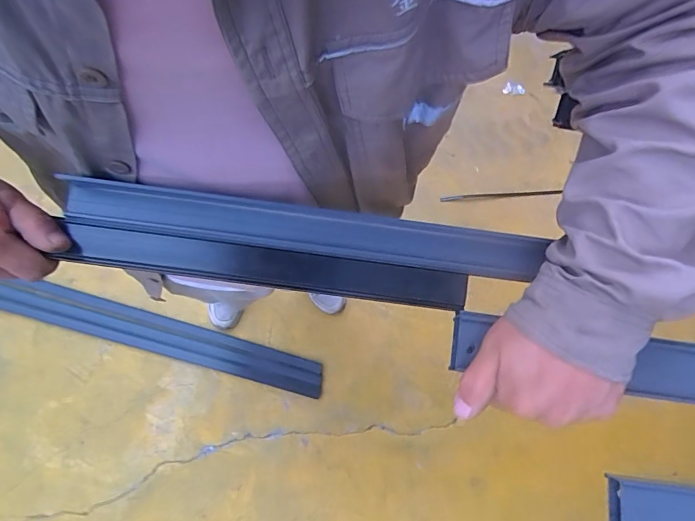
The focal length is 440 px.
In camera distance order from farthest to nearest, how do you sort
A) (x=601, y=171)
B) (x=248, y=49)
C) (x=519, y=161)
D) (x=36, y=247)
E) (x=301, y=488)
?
(x=519, y=161)
(x=301, y=488)
(x=36, y=247)
(x=601, y=171)
(x=248, y=49)

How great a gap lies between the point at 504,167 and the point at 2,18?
160.2 cm

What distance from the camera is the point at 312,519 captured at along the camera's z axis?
1280 millimetres

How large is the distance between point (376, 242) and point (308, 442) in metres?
1.13

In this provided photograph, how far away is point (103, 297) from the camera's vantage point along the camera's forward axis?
1407 millimetres

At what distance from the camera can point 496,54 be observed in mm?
290

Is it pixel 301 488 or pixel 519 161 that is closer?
pixel 301 488

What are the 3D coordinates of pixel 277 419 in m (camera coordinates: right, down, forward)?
(-0.212, 0.483, 1.343)

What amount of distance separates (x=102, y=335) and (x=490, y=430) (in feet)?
4.07

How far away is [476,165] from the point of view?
159.9 cm

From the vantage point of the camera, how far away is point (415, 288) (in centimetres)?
36.5

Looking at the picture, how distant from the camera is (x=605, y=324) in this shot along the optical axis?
0.962 ft

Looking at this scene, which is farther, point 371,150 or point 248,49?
point 371,150

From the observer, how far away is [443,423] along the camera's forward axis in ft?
4.47

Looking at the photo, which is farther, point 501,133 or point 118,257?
point 501,133

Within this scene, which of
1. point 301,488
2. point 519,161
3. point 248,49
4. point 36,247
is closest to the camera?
point 248,49

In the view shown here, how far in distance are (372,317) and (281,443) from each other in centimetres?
47.2

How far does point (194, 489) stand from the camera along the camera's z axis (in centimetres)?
128.1

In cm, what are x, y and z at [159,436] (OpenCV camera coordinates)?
(-56.5, 52.8, 133.0)

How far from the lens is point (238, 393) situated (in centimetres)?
137.4

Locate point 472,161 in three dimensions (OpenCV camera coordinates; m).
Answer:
(0.454, -0.361, 1.608)

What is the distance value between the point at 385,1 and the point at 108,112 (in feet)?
0.60

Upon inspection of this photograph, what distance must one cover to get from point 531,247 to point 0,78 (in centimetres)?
36.9
